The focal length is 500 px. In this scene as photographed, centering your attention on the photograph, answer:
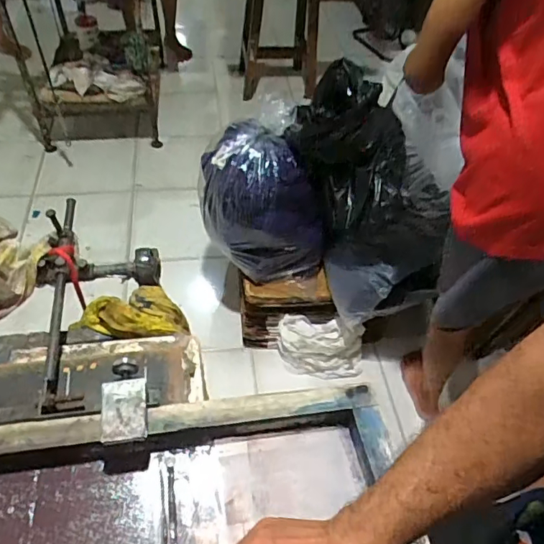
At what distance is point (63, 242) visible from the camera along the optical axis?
75.0 centimetres

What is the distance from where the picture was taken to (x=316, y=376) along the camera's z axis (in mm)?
1554

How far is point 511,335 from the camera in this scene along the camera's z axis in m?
1.552

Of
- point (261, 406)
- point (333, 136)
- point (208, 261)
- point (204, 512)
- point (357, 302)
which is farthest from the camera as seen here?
point (208, 261)

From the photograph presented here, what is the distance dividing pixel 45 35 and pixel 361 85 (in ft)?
5.969

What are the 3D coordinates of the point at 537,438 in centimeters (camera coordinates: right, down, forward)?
(19.6, 12.3, 37.4)

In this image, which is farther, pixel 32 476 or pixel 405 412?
pixel 405 412

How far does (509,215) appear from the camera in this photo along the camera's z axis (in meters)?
0.815

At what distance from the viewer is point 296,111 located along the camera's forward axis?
4.228 ft

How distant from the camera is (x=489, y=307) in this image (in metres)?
1.011

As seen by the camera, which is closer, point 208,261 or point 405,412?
point 405,412

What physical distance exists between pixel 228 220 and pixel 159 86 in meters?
1.184

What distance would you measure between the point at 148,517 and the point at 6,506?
0.155m

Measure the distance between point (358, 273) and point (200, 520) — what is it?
0.882 metres

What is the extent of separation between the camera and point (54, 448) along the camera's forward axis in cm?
56.2

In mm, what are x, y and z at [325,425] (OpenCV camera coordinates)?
(70, 199, 650)

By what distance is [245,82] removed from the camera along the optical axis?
2.653 m

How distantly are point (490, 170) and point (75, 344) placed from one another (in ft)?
2.300

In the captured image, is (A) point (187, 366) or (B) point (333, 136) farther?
(B) point (333, 136)

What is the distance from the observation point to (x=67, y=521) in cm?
54.2

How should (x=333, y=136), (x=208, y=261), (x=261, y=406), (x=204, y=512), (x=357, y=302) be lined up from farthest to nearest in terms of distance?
(x=208, y=261), (x=357, y=302), (x=333, y=136), (x=261, y=406), (x=204, y=512)

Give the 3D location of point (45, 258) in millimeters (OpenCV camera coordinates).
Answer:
(-336, -20, 735)

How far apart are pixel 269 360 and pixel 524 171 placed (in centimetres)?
99.4
